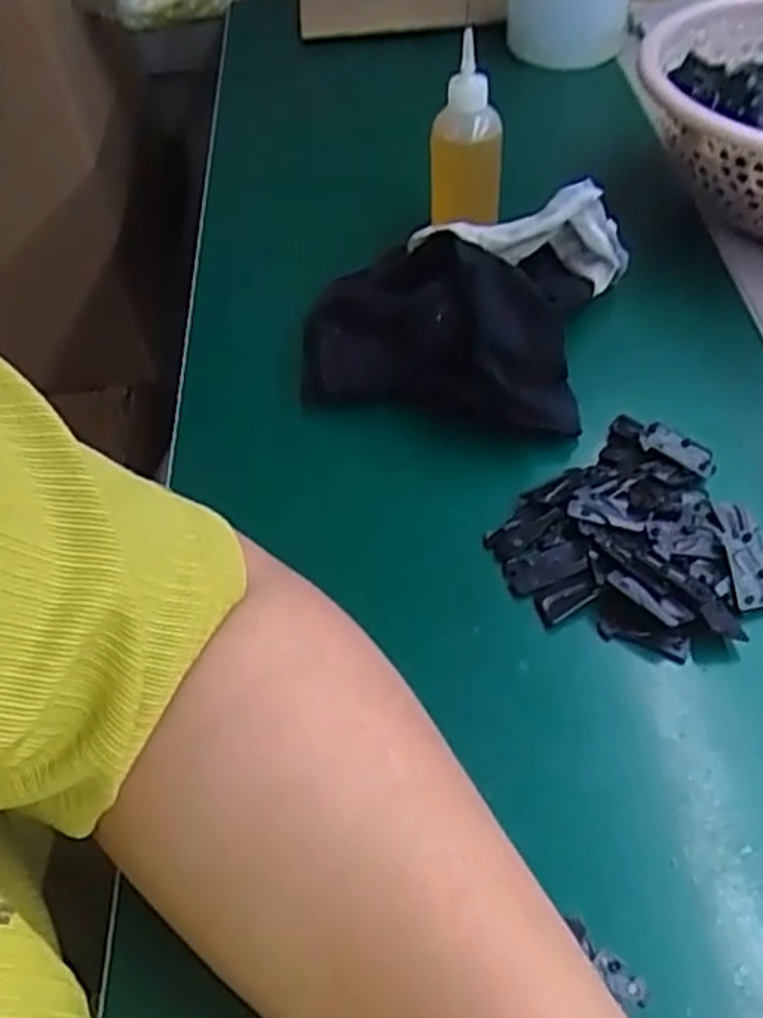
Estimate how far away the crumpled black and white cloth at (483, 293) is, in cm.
43.0
